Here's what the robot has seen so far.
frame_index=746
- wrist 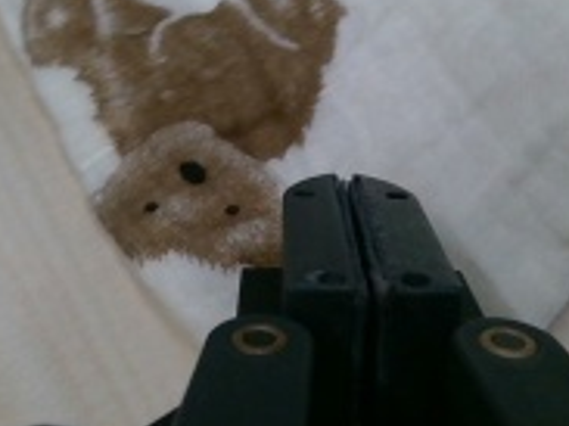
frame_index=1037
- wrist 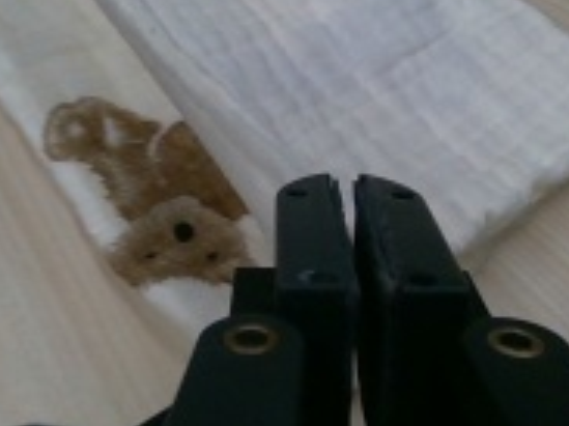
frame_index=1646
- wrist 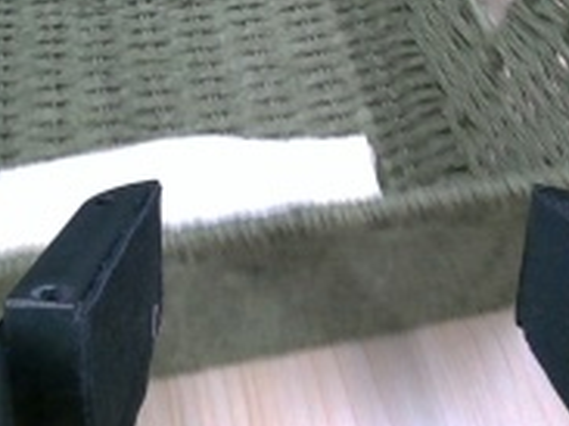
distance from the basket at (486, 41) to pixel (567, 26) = 57 mm.
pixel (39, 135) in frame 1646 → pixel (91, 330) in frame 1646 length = 260 mm.
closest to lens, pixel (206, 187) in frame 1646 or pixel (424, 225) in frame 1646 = Pixel (424, 225) in frame 1646.
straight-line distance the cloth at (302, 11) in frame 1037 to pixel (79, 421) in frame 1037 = 130 mm.
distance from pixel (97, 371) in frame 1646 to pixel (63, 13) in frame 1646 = 313 mm.
